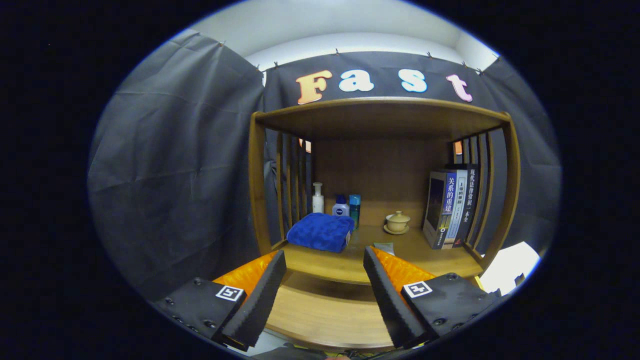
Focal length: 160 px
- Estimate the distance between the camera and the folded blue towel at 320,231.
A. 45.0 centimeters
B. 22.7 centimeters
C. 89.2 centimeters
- A.
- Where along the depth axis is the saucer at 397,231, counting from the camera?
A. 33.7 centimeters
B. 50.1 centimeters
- B.
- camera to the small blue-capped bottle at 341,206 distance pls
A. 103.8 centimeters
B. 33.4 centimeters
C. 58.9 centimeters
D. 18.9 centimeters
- C.
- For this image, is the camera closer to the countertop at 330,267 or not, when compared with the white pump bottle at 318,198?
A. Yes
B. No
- A.
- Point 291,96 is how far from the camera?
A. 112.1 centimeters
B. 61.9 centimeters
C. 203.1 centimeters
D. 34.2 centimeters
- A.
